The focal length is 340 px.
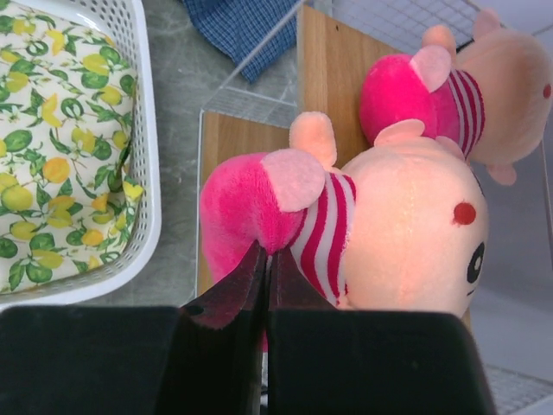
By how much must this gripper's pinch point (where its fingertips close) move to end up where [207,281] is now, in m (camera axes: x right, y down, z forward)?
(-0.090, 0.077, 0.281)

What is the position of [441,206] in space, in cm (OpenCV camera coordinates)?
(7.0, 0.0, 14.8)

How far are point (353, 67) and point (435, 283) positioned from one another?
0.650 feet

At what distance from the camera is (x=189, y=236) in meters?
0.44

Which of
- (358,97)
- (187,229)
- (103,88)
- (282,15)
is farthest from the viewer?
(282,15)

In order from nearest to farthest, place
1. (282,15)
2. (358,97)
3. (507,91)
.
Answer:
(507,91) → (358,97) → (282,15)

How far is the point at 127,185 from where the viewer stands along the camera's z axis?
349 millimetres

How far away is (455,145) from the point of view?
20.9 cm

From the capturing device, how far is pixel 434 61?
0.21m

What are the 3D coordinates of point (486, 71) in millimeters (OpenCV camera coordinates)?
(144, -95, 238)

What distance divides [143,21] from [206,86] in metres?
0.13

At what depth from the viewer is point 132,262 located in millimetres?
326

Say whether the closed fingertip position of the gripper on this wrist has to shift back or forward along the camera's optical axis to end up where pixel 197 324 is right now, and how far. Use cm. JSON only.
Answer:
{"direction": "back", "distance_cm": 10.8}

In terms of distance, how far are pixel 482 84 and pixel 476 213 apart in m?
0.14

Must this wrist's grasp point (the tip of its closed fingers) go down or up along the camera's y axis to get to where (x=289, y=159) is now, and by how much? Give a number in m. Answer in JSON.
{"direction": "up", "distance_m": 0.037}

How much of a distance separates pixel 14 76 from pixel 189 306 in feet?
1.17

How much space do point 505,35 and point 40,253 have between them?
1.376 feet

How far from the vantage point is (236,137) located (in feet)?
1.57

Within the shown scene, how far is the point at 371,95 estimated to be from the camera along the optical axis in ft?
0.78

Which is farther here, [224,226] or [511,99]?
[511,99]

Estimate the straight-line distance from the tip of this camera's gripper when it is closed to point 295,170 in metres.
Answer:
0.04

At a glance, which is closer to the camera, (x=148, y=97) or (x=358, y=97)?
(x=358, y=97)

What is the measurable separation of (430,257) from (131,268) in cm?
27.6

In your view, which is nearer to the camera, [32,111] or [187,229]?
[32,111]

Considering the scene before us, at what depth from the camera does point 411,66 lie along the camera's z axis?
215mm

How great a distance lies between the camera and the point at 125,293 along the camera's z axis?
39.6 centimetres

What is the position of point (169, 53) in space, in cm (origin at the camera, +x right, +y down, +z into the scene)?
(-15.3, -20.6, 45.7)
